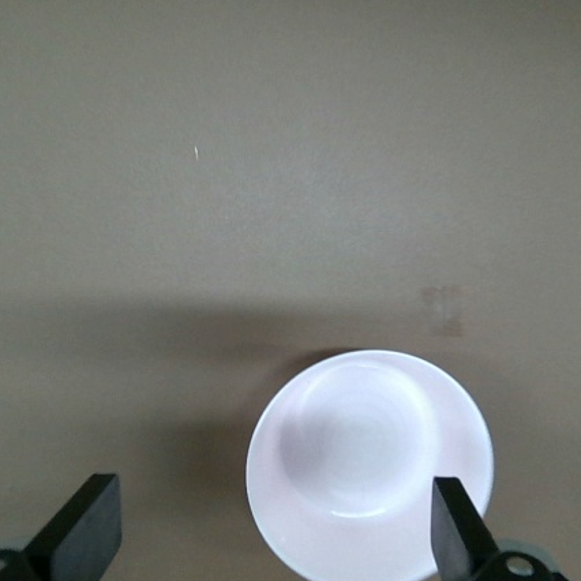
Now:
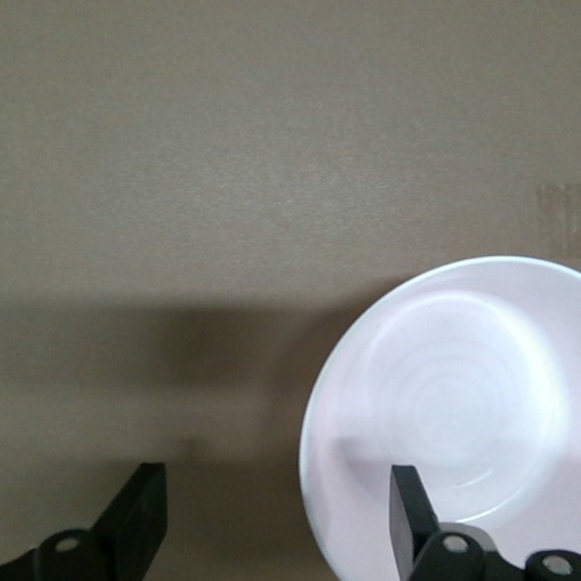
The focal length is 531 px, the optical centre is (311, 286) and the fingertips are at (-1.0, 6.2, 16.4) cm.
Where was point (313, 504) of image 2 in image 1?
[253, 490]
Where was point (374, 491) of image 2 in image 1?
[299, 486]
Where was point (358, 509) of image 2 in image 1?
[286, 496]
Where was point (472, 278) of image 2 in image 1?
[376, 358]
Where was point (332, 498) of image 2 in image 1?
[268, 486]
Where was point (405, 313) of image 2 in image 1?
[331, 371]
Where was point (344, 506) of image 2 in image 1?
[276, 493]
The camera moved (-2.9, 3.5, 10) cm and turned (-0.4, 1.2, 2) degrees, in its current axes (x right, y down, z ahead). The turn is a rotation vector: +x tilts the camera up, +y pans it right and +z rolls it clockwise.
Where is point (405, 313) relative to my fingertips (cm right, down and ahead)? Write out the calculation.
Same point in image 1: (331, 371)
Lens distortion: small
With the camera's turn undone = (331, 371) rotated by (0.4, -1.2, -2) degrees = (323, 367)
Disparity in x = 323 - 405 = -82 px
Pixels from centre = 323 - 311 = 12 px
Depth = (focal length * move right - pixels from centre * move ahead) / disparity = (531 * (-2.9) - 12 * 10) / (-82) = (-1539.9 - 120) / (-82) = -1659.9 / (-82) = 20.2 cm
Right of the camera = (x - centre x) * depth / focal length = (405 - 311) * 20.2 / 531 = 3.6 cm
Down from the camera = (y - centre y) * depth / focal length = (313 - 286) * 20.2 / 531 = 1.0 cm
From the fingertips = (right, down, depth) - fingertips = (3.6, 1.0, 20.2) - (-1.0, 6.2, 16.4) = (4.6, -5.2, 3.8) cm
Would closing now pinch that exact spot? no
